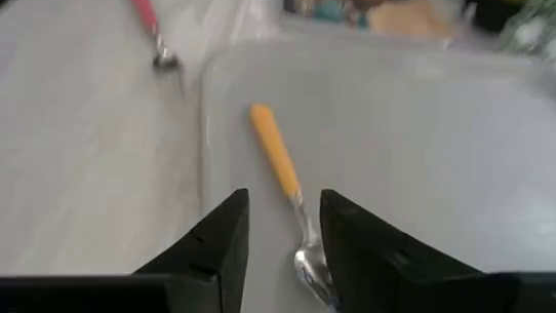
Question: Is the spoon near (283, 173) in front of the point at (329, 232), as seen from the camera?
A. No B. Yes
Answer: A.

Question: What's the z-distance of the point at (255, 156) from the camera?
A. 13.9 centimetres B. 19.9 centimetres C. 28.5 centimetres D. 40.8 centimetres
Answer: C.

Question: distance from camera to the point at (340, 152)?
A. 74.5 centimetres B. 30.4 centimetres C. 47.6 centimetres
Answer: B.

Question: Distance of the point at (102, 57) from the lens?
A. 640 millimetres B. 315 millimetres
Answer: B.

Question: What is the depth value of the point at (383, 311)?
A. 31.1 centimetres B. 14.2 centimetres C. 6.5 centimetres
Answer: C.

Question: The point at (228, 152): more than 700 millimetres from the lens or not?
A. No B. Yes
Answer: A.

